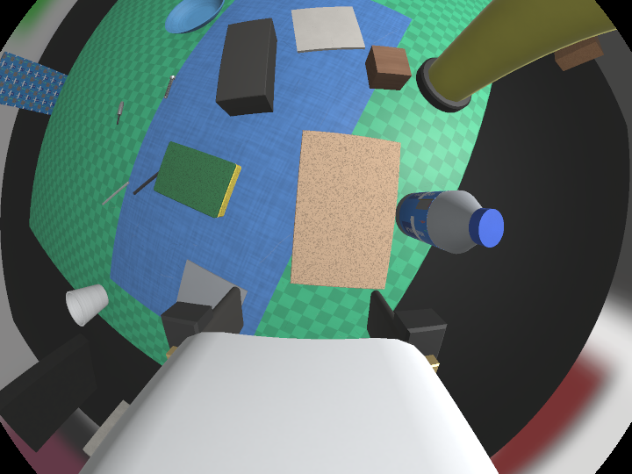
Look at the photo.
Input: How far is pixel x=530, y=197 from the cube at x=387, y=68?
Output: ~1549mm.
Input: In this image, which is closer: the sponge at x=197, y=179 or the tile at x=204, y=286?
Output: The sponge.
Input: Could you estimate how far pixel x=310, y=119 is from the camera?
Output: ~265mm.
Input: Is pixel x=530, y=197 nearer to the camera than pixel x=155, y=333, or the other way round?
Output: Pixel x=155, y=333.
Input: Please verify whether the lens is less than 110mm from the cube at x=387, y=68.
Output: No.
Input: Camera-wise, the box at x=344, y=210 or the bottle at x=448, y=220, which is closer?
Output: The bottle.
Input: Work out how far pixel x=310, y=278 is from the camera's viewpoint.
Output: ~269mm.
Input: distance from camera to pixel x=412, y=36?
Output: ~241mm.
